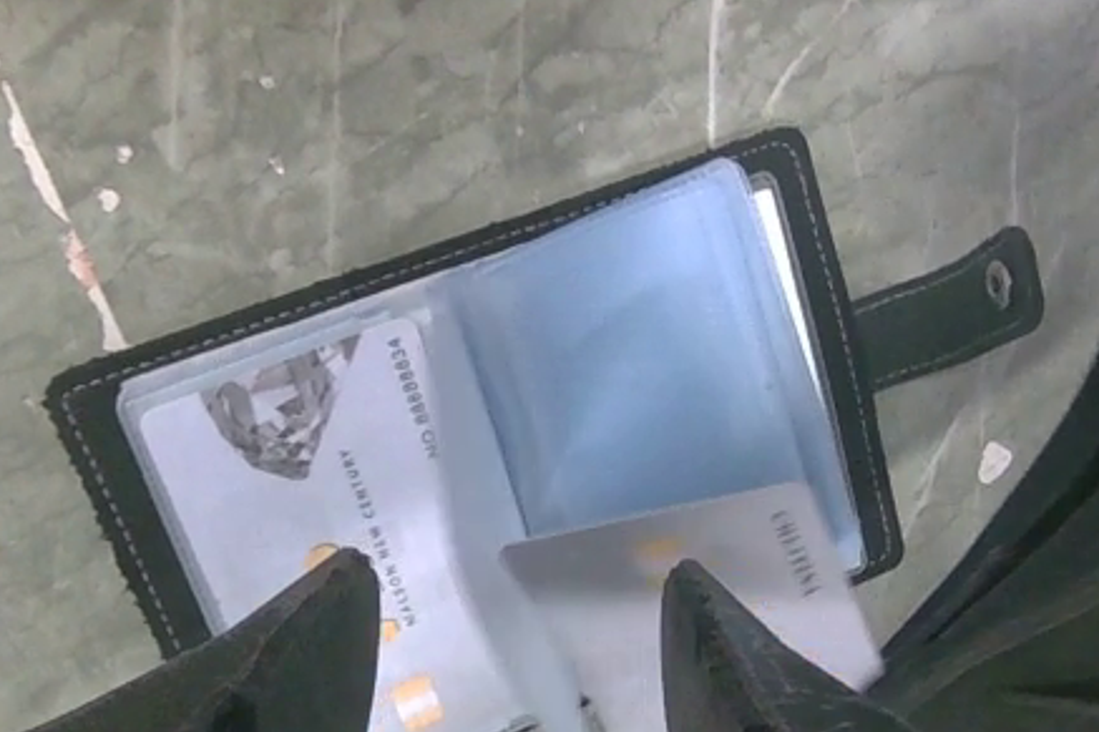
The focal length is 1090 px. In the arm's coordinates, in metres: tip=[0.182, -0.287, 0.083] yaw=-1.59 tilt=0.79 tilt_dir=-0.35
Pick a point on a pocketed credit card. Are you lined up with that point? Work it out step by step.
Pocketed credit card: pixel (592, 572)
Going straight down, the gripper lands at: (424, 485)
Offset right in the image ≈ 0.020 m
Offset up in the image ≈ -0.009 m
Image right, in the arm's axes = (cos(yaw), sin(yaw)) = (cos(-1.59), sin(-1.59)) = (-0.019, -1.000)
Image up, in the arm's axes = (-sin(yaw), cos(yaw)) = (1.000, -0.019)
Move = offset right × image right + offset up × image up = 0.020 × (-0.019, -1.000) + (-0.009) × (1.000, -0.019) = (-0.009, -0.020) m
Target = tip + move = (0.182, -0.287) + (-0.009, -0.020) = (0.173, -0.307) m
Distance to move = √((-0.009)² + (-0.020)²) = 0.022 m
Lined up (within 0.02 m)? 0.022 ≥ 0.02, so no
